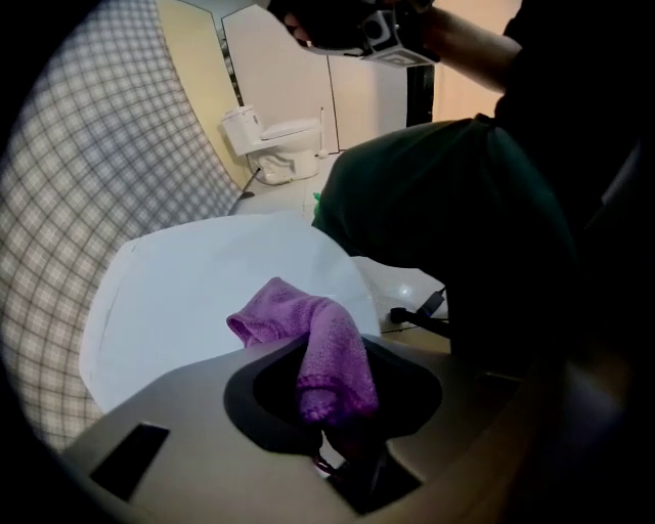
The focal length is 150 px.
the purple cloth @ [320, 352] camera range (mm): 79
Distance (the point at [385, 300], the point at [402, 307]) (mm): 67
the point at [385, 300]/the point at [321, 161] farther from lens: point at [321, 161]
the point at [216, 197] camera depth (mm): 851
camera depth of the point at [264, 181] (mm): 1256
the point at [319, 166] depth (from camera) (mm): 1340
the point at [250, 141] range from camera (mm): 871
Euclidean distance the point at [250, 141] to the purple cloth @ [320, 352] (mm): 1325
